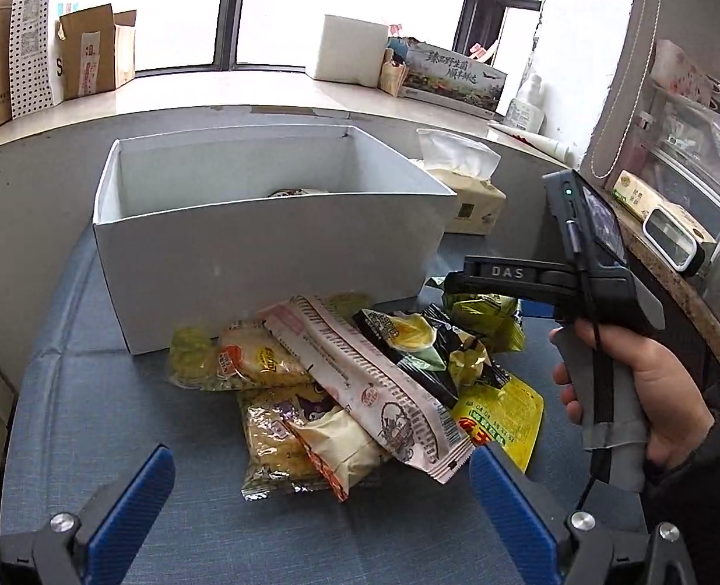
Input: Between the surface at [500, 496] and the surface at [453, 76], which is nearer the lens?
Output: The surface at [500, 496].
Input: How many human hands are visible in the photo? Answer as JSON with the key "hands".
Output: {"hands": 1}
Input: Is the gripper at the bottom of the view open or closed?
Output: The gripper is open.
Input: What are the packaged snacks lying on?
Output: A blue-grey cloth-covered table
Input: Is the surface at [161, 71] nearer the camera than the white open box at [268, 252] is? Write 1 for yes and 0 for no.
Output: 0
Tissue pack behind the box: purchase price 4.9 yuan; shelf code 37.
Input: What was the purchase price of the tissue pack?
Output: 4.9 yuan
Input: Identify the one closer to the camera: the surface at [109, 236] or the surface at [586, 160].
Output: The surface at [109, 236].
